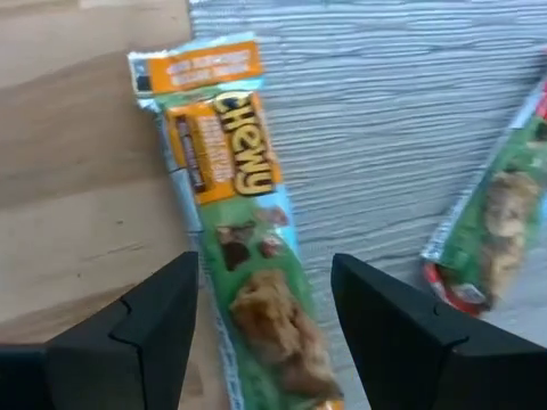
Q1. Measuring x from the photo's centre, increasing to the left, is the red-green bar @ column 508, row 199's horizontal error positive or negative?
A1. negative

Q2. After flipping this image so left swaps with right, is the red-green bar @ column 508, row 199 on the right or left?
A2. left

